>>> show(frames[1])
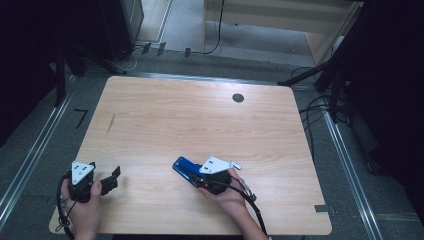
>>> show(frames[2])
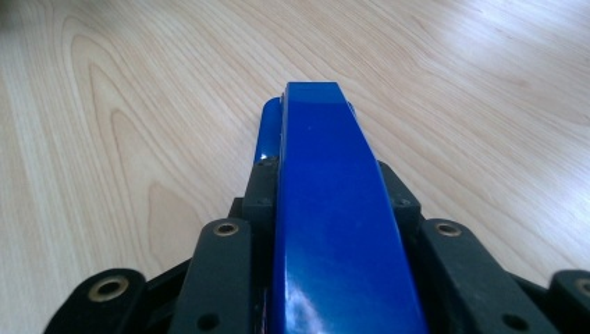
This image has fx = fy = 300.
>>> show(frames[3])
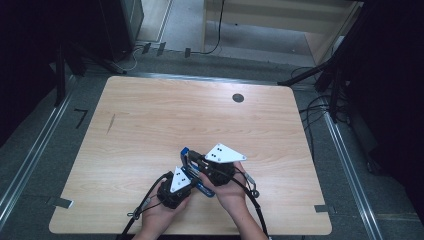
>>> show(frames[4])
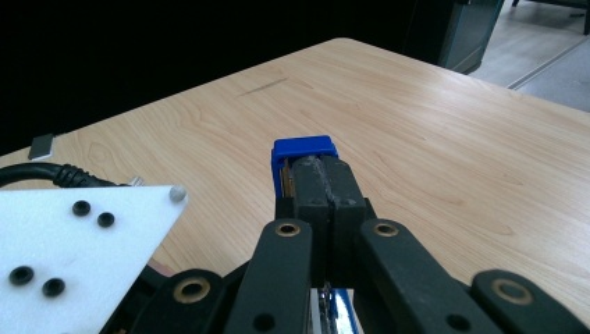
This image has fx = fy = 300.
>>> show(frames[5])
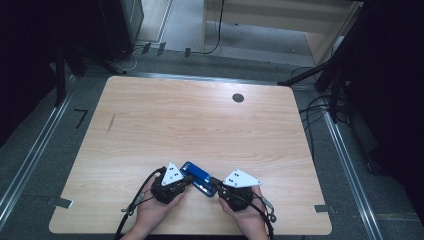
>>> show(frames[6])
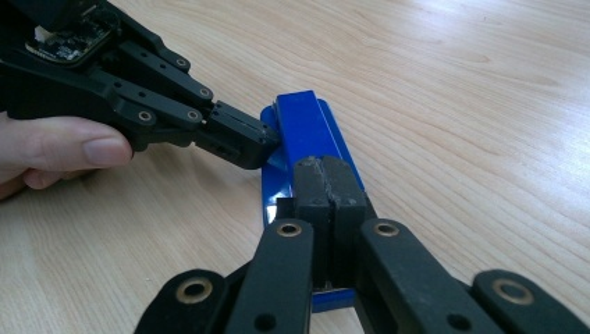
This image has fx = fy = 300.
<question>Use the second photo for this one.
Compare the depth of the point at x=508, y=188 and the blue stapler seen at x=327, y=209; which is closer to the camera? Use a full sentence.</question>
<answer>When the point at x=508, y=188 and the blue stapler seen at x=327, y=209 are compared by distance to the camera, the closer is the blue stapler seen at x=327, y=209.</answer>
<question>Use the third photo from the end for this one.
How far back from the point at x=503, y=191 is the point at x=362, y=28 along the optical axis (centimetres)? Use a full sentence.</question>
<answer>Behind the point at x=503, y=191, at a greater camera distance, sits the point at x=362, y=28, by 100.1 cm.</answer>
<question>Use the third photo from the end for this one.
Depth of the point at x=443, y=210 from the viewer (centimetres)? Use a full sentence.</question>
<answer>The distance from the camera to the point at x=443, y=210 comes out to 25.8 cm.</answer>
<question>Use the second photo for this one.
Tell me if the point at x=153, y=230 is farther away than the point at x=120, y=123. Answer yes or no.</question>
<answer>No</answer>
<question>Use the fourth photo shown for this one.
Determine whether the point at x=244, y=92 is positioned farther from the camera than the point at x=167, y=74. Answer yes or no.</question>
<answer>No</answer>
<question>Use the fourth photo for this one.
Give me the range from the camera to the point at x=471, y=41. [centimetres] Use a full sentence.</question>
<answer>The picture puts the point at x=471, y=41 at a depth of 153.2 cm.</answer>
